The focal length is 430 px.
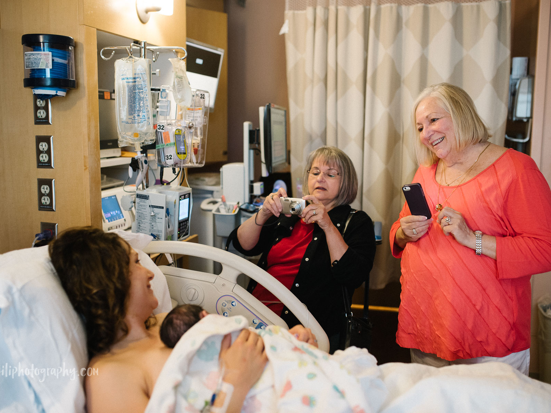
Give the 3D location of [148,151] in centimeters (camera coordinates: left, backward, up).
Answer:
(69, -234, 30)

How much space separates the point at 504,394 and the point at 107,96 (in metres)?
1.91

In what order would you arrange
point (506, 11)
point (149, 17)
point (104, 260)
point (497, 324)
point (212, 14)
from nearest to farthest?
point (104, 260) < point (497, 324) < point (149, 17) < point (506, 11) < point (212, 14)

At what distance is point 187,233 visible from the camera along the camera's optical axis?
2.09 metres

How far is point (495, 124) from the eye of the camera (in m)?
2.75

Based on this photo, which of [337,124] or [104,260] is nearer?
[104,260]

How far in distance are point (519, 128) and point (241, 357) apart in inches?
108

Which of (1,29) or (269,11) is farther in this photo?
(269,11)

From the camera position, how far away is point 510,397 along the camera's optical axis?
1.03 metres

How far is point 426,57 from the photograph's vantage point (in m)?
2.81

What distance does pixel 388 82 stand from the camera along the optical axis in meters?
2.82

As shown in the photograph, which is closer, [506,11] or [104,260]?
[104,260]

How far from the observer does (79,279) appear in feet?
3.86

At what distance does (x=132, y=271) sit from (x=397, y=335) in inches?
42.2

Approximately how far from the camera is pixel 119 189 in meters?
2.26

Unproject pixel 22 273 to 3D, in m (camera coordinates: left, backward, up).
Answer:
(0.66, -1.12, -0.17)

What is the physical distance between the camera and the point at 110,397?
1.07m

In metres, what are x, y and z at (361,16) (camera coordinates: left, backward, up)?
(-0.55, -2.82, 1.23)

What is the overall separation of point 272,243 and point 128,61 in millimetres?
992

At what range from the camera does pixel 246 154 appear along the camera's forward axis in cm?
265

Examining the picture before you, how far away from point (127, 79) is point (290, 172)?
5.89ft

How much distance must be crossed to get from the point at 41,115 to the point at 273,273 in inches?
45.7

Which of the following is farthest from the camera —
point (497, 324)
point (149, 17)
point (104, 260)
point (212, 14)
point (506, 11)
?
point (212, 14)
